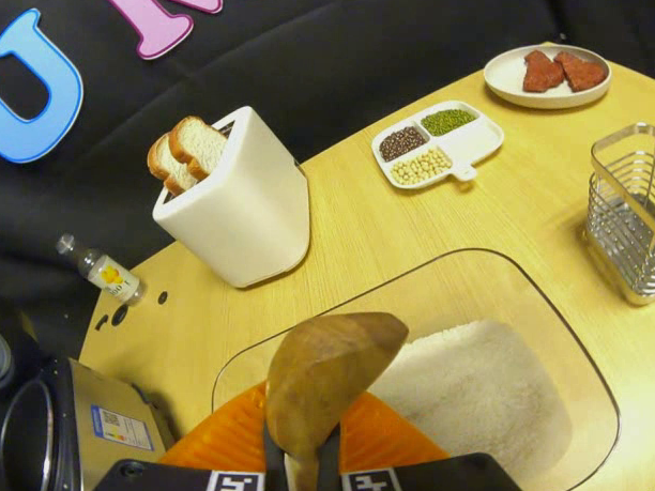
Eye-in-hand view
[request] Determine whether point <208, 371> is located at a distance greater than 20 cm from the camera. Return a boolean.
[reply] true
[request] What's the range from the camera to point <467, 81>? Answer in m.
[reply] Around 0.516 m.
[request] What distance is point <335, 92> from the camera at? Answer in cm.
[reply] Its depth is about 59.7 cm.
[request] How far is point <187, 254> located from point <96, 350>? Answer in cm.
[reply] Roughly 31.9 cm in a straight line.
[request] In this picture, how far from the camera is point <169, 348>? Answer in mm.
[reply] I'd say 449 mm.
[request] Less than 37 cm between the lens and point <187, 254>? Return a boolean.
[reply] false
